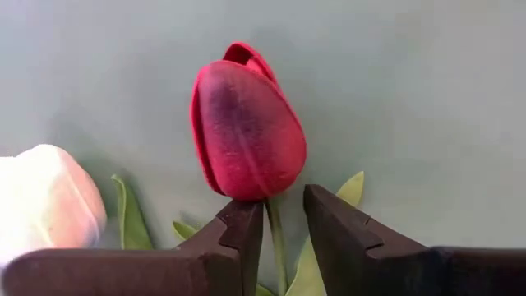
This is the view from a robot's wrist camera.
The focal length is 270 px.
Which direction would be a mistaken instruction for sliding from the long green leaf @ 136,241 over to the red tulip @ 249,138 in this image, left or right?

Left

For a vector drawn from the red tulip @ 249,138 to the long green leaf @ 136,241 in image coordinates, does its horizontal component point left or right?

Left

Flicking between left and right images of a stereo camera here, which would appear to jump more: the green stem @ 271,204 or the red tulip @ 249,138?

The red tulip

Someone ordered these by distance from the lens, farthest first: the red tulip @ 249,138, then the green stem @ 271,204. Is that correct or wrong?

Wrong

